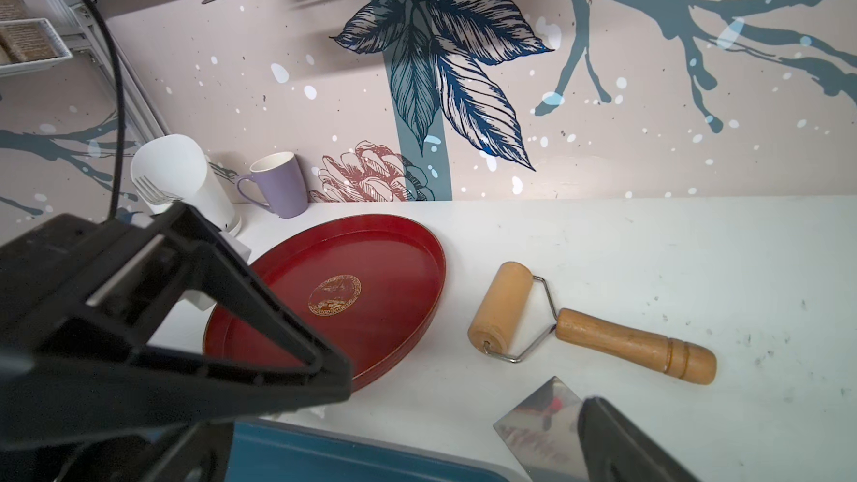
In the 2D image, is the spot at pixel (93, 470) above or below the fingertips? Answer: below
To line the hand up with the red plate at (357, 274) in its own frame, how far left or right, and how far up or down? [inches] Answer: 3.5in to the left, 6.7in down
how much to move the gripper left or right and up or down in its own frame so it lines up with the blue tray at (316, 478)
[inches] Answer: 3.3in to the left, 7.6in down
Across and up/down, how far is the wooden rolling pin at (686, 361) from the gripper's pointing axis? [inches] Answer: 8.2in to the right, 4.5in down
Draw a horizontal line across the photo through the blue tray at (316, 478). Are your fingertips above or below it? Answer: above
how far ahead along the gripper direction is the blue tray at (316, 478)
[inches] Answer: 3.3in
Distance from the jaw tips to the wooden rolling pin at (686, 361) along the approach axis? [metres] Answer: 0.125m
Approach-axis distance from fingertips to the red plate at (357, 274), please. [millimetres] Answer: 319mm
